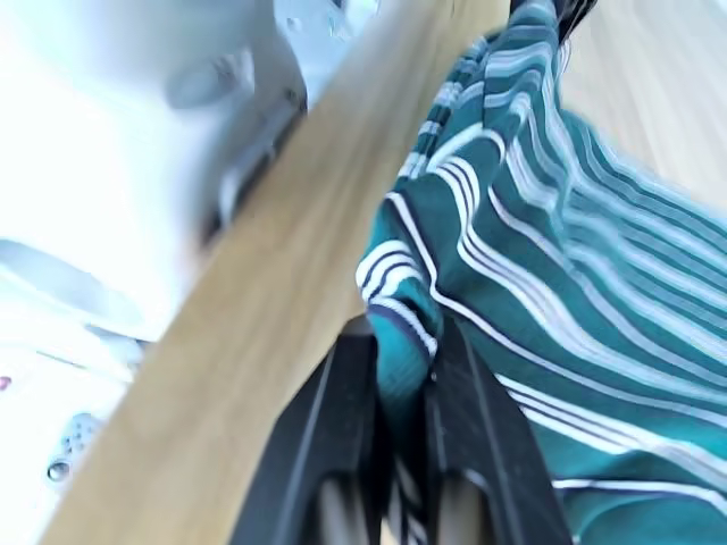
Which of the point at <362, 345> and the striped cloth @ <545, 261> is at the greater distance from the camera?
The striped cloth @ <545, 261>.
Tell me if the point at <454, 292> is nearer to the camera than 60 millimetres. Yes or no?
No.
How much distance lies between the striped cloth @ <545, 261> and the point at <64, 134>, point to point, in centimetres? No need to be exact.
18 centimetres.
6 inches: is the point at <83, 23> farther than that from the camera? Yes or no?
No.
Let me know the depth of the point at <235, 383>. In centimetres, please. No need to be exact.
11 centimetres.
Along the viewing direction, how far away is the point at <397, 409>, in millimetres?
63 millimetres.
